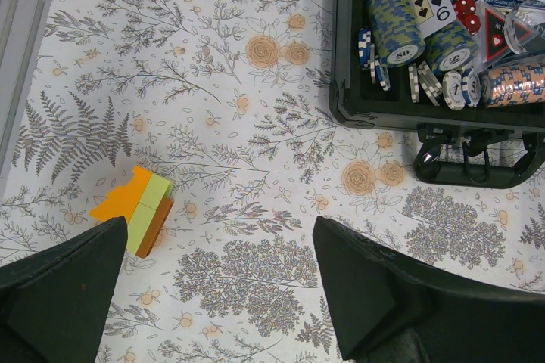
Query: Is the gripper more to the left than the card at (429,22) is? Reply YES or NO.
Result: YES.
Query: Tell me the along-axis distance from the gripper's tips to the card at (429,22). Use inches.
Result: 9.3 inches or so.
